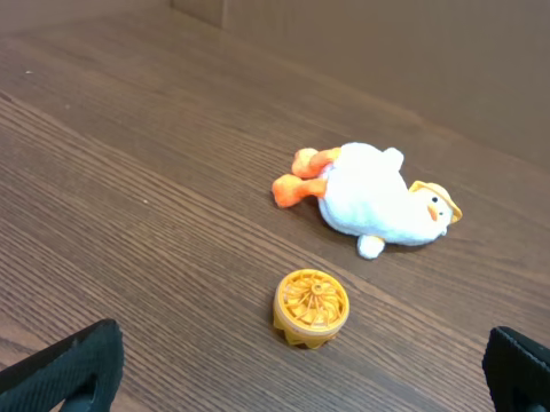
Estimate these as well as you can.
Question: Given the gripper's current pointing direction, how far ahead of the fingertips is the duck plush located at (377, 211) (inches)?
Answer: 8.1 inches

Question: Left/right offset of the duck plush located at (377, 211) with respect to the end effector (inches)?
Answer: right by 2.3 inches

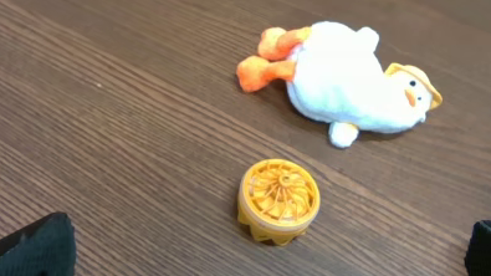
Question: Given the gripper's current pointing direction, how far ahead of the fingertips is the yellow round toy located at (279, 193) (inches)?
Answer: 4.9 inches

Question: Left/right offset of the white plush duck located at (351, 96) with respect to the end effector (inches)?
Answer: right by 2.3 inches

